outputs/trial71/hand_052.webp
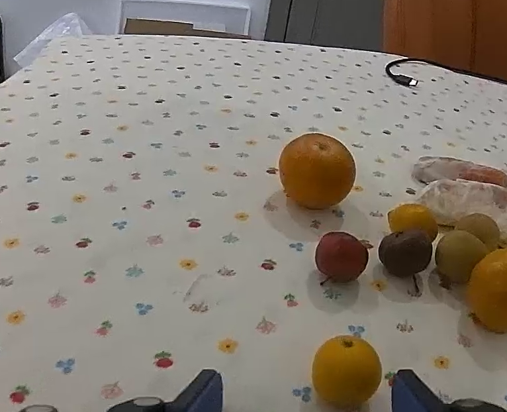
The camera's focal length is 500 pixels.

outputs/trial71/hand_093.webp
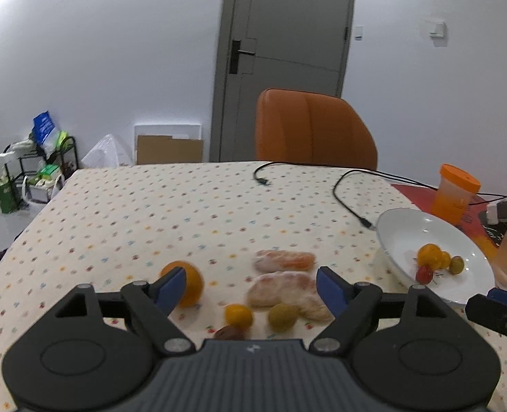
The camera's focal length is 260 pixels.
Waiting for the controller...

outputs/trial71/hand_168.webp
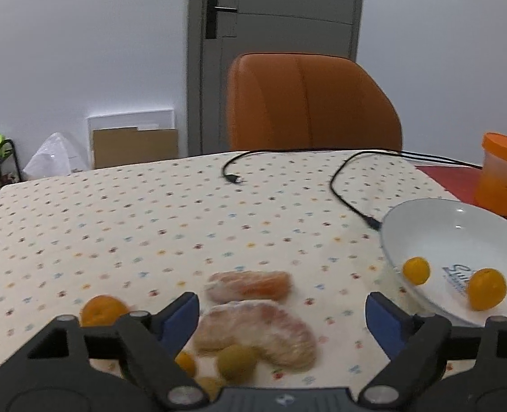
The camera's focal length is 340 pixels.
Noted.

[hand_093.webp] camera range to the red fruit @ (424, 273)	10 inches
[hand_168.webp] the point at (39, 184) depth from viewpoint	18 inches
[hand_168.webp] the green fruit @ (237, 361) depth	8 inches
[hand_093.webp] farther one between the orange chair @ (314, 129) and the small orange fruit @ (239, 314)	The orange chair
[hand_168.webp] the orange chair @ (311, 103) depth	28 inches
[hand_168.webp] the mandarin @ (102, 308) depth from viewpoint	8 inches
